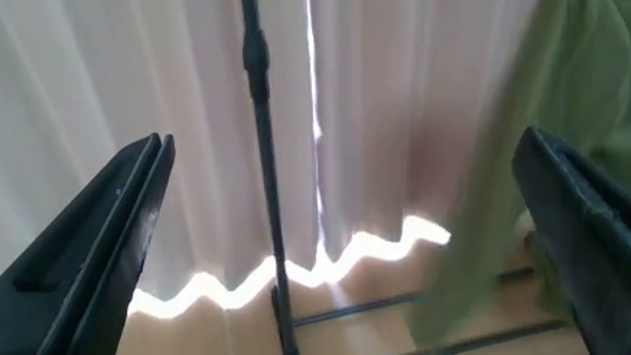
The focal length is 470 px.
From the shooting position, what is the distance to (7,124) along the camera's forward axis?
761mm

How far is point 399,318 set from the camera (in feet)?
3.843

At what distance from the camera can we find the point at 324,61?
2.643ft

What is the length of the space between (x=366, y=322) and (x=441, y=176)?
402 millimetres

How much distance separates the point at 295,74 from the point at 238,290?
2.106 ft

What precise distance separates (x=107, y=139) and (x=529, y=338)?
1033 millimetres

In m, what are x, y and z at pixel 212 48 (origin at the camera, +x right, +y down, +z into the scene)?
(-0.170, -0.214, 0.766)

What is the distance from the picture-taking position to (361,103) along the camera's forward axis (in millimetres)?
910

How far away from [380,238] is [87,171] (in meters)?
0.721

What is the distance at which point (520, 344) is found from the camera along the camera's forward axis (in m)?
1.113

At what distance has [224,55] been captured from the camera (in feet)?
2.561

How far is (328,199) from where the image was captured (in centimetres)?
104.8

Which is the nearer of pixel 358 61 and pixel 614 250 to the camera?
pixel 614 250

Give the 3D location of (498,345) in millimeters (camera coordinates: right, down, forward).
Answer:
(433, 398, 1114)

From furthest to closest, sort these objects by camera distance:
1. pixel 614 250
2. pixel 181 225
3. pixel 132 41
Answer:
pixel 181 225
pixel 132 41
pixel 614 250

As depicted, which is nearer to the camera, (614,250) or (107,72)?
(614,250)

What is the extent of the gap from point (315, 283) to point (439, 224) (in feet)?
1.198

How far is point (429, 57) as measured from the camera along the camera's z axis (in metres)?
0.883

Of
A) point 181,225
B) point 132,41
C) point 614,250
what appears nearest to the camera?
point 614,250

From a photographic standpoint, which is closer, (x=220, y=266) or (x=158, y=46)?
(x=158, y=46)

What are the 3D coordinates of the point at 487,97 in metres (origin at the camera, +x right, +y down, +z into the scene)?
(0.364, -0.171, 0.996)

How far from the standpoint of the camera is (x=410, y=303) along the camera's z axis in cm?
119.6

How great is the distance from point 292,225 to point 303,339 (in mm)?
284
